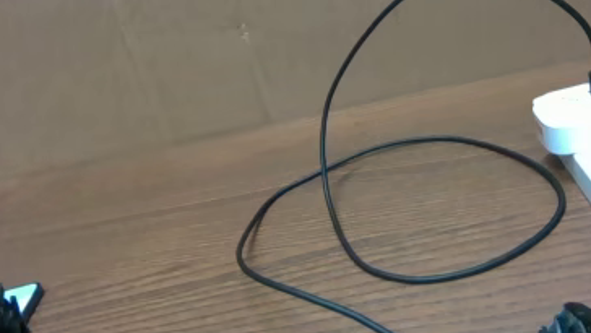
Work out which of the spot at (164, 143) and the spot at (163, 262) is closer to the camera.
the spot at (163, 262)
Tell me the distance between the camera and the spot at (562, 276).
~0.321 meters
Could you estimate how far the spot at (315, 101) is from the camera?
~0.637 meters
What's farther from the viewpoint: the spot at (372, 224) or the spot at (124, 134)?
the spot at (124, 134)
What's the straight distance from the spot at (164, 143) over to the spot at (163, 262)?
~0.268 meters
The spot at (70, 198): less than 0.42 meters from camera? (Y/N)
N
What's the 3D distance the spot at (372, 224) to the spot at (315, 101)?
~0.253 meters
